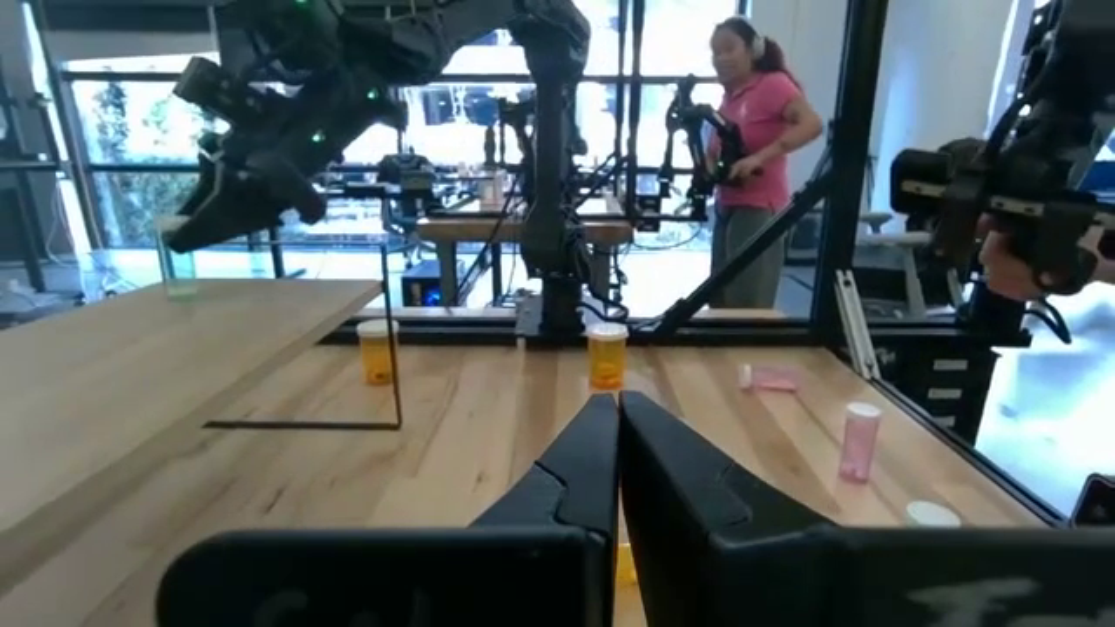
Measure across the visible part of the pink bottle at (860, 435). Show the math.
Physical size: about 6.8 cm
Endpoints: (855, 482), (864, 402)
Size in pixels = sqrt((864 - 855)^2 + (482 - 402)^2) = 81 px
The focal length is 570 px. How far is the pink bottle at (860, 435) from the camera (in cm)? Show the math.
Depth = focal length * physical size / size in pixels = 570 * 6.8 / 81 = 47.9 cm
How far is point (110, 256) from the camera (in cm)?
369.0
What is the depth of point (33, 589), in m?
0.34
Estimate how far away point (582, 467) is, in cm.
7.3
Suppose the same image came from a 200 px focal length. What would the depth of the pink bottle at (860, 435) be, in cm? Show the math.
Depth = focal length * physical size / size in pixels = 200 * 6.8 / 81 = 16.8 cm
